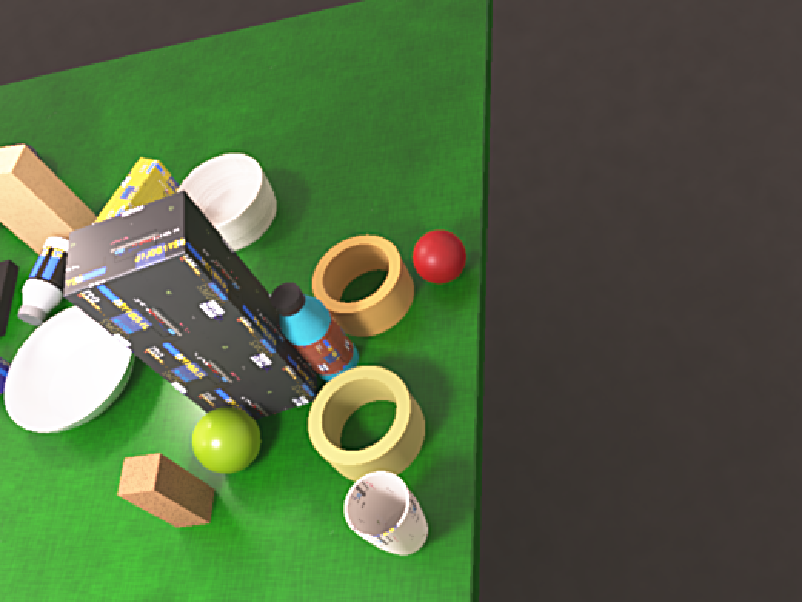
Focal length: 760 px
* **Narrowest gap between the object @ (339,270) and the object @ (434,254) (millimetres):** 10
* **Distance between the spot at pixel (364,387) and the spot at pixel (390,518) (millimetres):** 131
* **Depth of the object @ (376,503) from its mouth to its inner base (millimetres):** 77
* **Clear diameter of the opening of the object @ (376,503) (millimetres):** 54
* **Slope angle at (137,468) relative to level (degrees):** 0
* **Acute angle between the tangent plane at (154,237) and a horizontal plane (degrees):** 0
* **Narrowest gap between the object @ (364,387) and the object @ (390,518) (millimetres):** 29
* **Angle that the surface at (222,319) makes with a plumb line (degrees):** 0
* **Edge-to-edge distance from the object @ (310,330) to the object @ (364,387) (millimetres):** 27
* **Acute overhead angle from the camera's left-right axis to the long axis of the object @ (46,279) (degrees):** 79
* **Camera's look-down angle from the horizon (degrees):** 51
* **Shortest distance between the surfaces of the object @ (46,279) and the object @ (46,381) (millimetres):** 43
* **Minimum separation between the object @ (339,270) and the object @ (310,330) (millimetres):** 10
